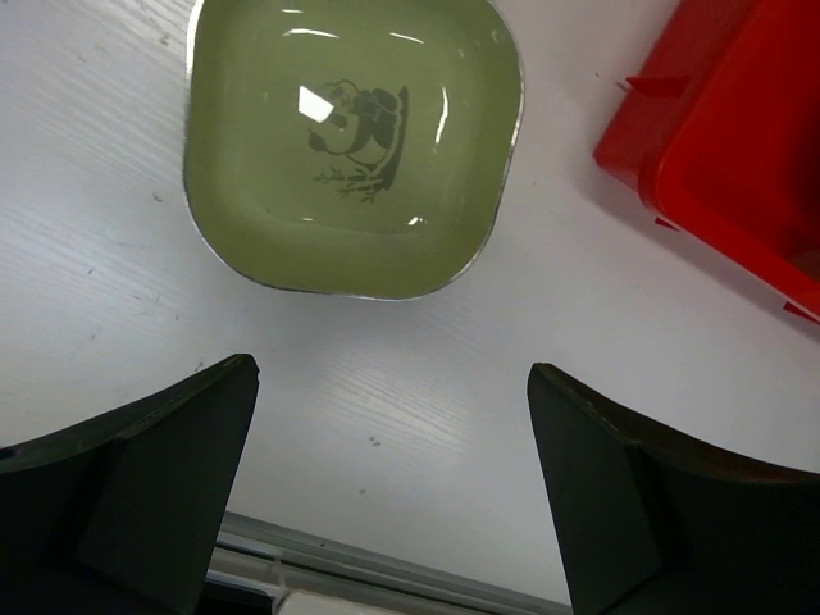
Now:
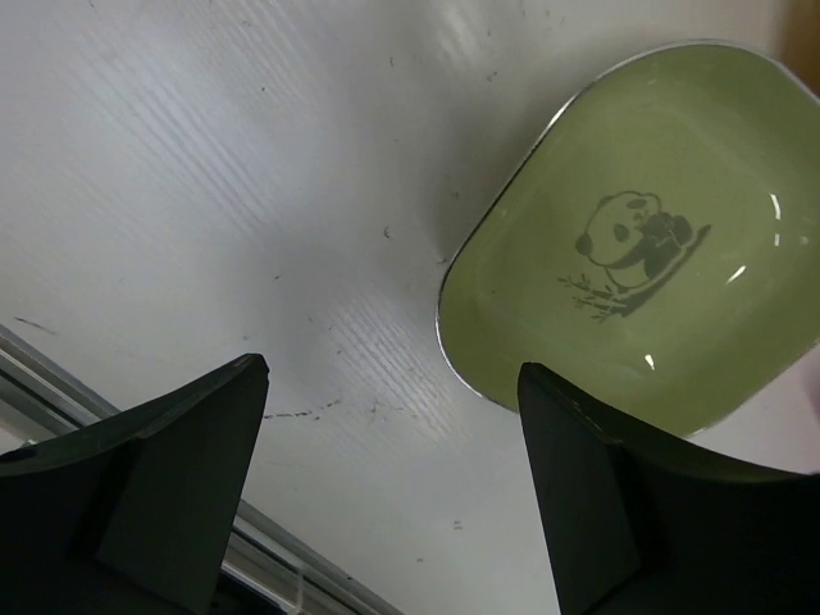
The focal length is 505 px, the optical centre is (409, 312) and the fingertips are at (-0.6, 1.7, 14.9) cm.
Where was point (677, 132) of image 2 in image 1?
[327, 24]
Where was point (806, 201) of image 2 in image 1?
[448, 19]
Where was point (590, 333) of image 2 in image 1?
[368, 214]
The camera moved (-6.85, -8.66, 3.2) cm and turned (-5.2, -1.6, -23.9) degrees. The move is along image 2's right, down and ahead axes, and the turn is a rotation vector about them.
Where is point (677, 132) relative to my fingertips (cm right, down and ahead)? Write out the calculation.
Same point in image 1: (327, 24)
Lens distortion: small
With the camera's turn undone = (327, 24) rotated by (5.2, 1.6, 23.9) degrees = (477, -45)
Parallax in x = 477 - 677 = -200 px
Pixels from centre = 477 - 409 = 68 px
Depth = (focal length × move right - pixels from centre × move ahead) / parallax = (505 × (-6.85) - 68 × 3.2) / (-200) = (-3459.25 - 217.6) / (-200) = -3676.85 / (-200) = 18.4 cm
Right of the camera = (x - centre x) × depth / focal length = (677 - 409) × 18.4 / 505 = 9.8 cm
Down from the camera = (y - centre y) × depth / focal length = (132 - 312) × 18.4 / 505 = -6.6 cm
Offset = (right, down, depth) - fingertips = (9.8, -6.6, 18.4) - (-0.6, 1.7, 14.9) = (10.4, -8.3, 3.5) cm
Between the fingers? no
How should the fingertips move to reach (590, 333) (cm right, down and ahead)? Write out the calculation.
Same point in image 1: (368, 214)
Lens distortion: small
With the camera's turn undone = (368, 214) rotated by (5.2, 1.6, 23.9) degrees = (435, 161)
Parallax in y = 161 - 333 = -172 px
Pixels from centre = 161 - 312 = -151 px
Depth = (focal length × move down - pixels from centre × move ahead) / parallax = (505 × (-8.66) - (-151) × 3.2) / (-172) = (-4373.3 - (-483.2)) / (-172) = -3890.1 / (-172) = 22.6 cm
Right of the camera = (x - centre x) × depth / focal length = (590 - 409) × 22.6 / 505 = 8.1 cm
Down from the camera = (y - centre y) × depth / focal length = (333 - 312) × 22.6 / 505 = 0.9 cm
Offset = (right, down, depth) - fingertips = (8.1, 0.9, 22.6) - (-0.6, 1.7, 14.9) = (8.7, -0.8, 7.7) cm
Between the fingers? no
